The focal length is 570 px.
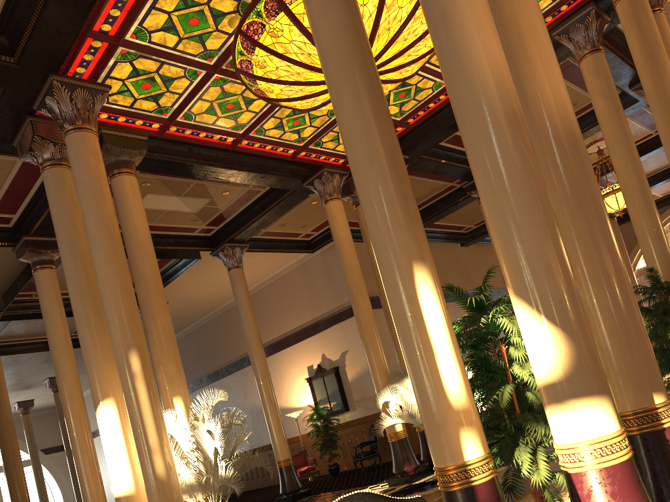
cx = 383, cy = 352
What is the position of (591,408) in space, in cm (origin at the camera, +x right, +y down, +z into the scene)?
(105, 28, 282)

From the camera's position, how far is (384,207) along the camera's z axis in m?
3.52

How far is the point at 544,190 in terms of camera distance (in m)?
2.98

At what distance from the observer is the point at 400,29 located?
689cm

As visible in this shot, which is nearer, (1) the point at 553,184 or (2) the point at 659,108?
(1) the point at 553,184

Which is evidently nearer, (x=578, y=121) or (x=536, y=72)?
(x=536, y=72)

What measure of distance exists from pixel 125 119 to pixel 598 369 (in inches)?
297

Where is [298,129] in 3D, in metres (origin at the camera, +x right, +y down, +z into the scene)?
(-1.39, -3.67, 9.38)

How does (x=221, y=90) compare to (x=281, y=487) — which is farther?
(x=281, y=487)

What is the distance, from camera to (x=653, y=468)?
340 centimetres

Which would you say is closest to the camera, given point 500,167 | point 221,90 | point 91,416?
point 500,167

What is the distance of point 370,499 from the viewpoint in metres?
2.04

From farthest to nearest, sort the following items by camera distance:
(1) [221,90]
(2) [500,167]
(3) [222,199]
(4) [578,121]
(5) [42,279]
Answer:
(4) [578,121]
(3) [222,199]
(5) [42,279]
(1) [221,90]
(2) [500,167]

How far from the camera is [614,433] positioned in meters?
2.81

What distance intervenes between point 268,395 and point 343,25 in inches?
378

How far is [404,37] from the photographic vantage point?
23.2ft

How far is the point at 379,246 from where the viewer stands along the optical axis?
356cm

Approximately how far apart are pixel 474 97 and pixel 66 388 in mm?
8985

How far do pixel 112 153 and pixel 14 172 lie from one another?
1.92 metres

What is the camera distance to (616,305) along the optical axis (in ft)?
11.4

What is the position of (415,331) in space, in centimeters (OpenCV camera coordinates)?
(21, -12, 345)

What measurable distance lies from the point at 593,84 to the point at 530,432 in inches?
247

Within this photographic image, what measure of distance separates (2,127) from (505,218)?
6.81 meters
